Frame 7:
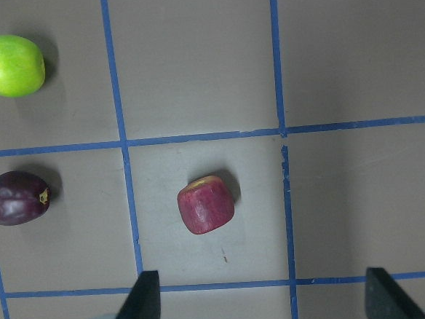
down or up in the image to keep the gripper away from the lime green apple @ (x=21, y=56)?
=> Down.
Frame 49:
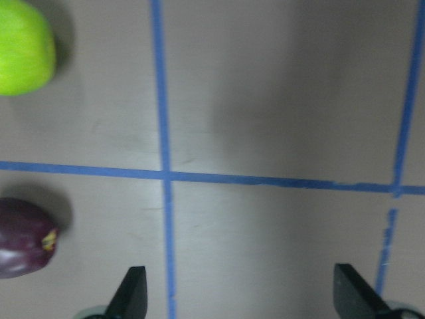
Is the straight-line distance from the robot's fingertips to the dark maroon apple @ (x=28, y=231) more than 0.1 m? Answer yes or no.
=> Yes.
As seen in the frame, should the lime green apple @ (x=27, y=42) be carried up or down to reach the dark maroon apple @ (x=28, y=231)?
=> Down.
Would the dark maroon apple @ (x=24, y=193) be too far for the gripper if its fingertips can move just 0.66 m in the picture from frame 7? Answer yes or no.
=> No.
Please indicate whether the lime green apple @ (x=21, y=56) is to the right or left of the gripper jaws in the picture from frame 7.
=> Left.
